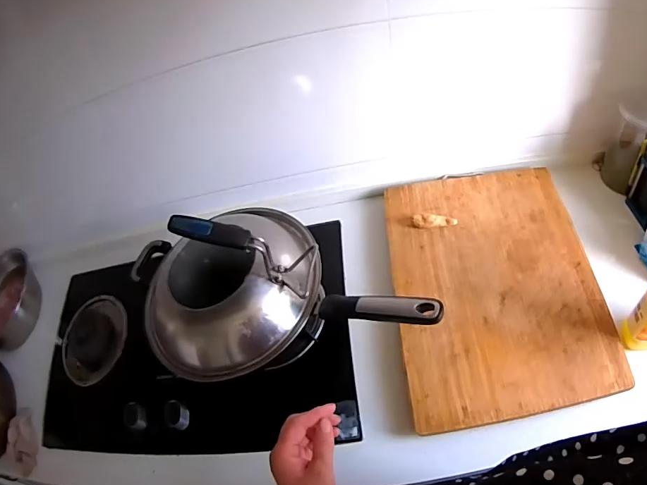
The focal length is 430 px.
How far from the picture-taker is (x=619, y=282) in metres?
0.621

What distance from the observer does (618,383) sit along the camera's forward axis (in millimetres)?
519

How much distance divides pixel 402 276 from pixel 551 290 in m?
0.256

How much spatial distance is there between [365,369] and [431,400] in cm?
13.2

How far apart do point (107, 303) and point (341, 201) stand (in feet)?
1.929

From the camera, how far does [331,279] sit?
83.2 cm

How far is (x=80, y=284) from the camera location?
980 millimetres

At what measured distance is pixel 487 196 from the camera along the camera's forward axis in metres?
0.792

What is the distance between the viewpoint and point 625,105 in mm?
654

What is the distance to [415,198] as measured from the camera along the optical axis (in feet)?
2.736

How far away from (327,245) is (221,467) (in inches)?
18.88

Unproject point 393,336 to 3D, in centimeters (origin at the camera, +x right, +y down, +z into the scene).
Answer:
(11.2, 15.5, 69.9)

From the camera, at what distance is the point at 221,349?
24.86 inches

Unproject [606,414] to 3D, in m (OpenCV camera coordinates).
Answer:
(0.404, 0.266, 0.507)

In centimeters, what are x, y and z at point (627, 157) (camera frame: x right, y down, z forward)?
(62.6, -18.7, 73.2)

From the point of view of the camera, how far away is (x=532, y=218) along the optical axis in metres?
0.740
